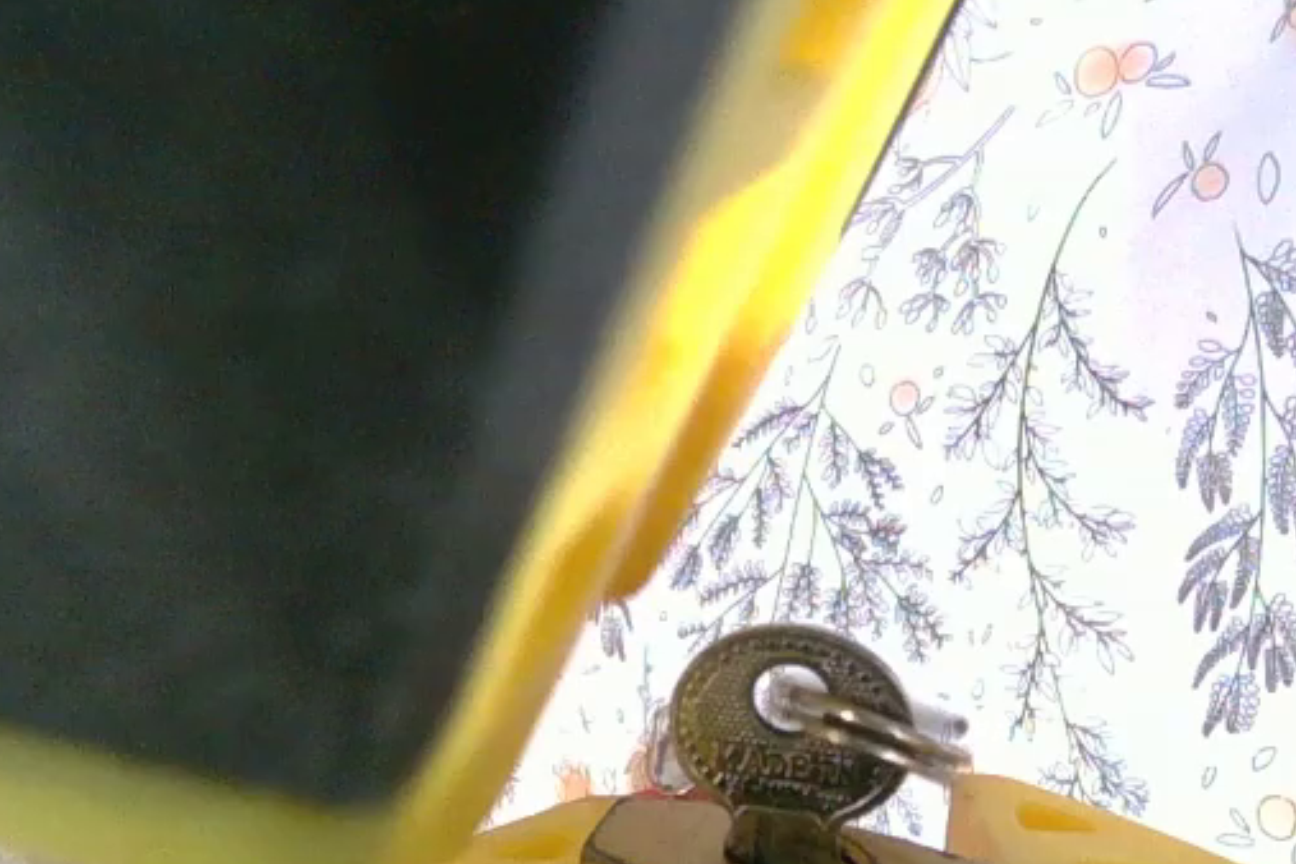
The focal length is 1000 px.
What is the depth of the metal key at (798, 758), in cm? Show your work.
Physical span ≈ 1.7 cm
Endpoints: (675, 697), (883, 801)
Span in pixels = sqrt((883 - 675)^2 + (801 - 697)^2) = 233 px
Depth = focal length * physical span / span in pixels = 1000 * 1.7 / 233 = 7.3 cm
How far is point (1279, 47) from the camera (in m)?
0.221
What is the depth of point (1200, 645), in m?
0.218
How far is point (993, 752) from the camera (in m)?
0.243
